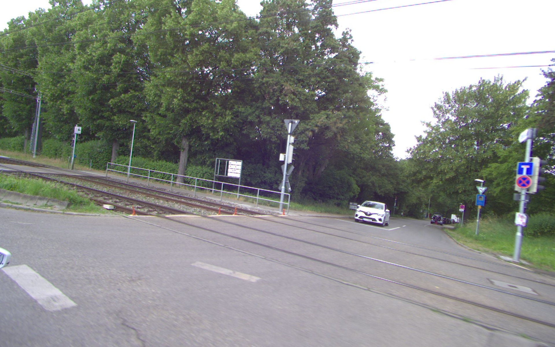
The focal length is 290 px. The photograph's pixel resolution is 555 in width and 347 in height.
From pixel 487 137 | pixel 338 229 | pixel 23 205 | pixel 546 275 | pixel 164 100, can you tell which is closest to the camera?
pixel 23 205

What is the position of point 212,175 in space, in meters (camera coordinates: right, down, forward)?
(-4.42, -0.36, 19.12)

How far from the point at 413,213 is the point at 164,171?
68036 mm

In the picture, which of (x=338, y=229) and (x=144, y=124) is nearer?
(x=338, y=229)

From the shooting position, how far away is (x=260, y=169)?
2094 cm

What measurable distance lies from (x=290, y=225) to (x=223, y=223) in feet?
8.76

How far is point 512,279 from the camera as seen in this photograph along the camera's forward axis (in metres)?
6.88

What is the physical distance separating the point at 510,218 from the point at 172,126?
2791 centimetres

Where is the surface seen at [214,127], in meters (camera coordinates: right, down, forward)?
(-4.11, -3.32, 18.31)

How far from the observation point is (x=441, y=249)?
9800 mm

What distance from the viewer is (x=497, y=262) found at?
903cm

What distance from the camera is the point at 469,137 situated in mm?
32878

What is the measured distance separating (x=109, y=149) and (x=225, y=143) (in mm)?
11312

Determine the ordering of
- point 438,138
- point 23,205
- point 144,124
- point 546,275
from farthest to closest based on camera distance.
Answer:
point 438,138
point 144,124
point 546,275
point 23,205

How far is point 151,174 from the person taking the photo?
2112cm

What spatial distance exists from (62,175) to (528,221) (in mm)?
29930

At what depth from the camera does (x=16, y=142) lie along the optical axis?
32.1 meters

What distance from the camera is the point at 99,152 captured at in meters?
23.3

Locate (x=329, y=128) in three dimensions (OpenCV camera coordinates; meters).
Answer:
(2.99, -3.00, 16.82)

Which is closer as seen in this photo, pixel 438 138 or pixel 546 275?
pixel 546 275

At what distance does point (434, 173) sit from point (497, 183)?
839cm

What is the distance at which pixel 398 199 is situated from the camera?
54627 millimetres

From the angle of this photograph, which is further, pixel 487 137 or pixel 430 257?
pixel 487 137
